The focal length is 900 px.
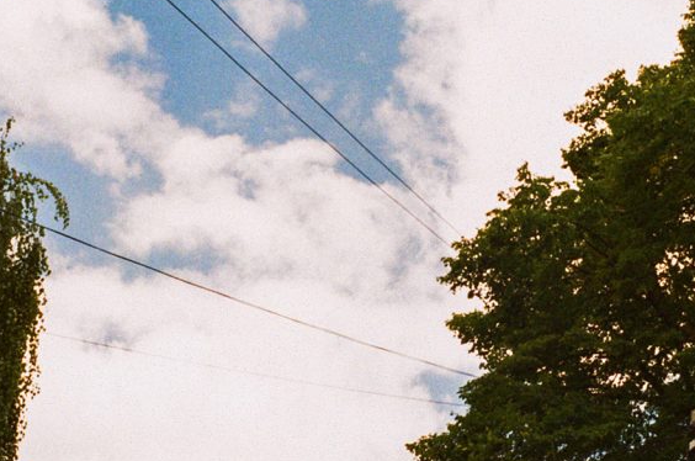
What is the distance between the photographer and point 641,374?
50.4 feet

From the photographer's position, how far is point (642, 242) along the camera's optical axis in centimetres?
1527

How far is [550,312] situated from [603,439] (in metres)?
2.87

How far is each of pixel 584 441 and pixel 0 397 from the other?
8.55 meters

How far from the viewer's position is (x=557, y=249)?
15.7 metres

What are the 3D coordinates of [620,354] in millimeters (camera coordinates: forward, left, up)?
(15048, -4688, -2117)

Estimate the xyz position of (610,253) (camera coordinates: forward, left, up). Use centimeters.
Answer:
(1565, -466, -39)

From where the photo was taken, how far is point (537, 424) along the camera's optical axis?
14028 mm

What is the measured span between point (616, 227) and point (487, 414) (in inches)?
159

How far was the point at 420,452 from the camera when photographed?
17.2m

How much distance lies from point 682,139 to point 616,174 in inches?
53.4

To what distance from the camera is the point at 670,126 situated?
46.4ft

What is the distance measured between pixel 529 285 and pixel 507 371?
6.20 ft

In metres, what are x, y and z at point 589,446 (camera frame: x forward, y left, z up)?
(14.21, -3.94, -3.52)

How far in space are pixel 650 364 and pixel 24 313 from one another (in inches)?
400

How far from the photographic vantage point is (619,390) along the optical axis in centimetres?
1532

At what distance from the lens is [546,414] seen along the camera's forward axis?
14184 mm

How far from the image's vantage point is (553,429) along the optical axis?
14.1 metres

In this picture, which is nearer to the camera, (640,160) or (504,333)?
(640,160)

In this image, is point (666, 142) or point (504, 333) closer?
point (666, 142)
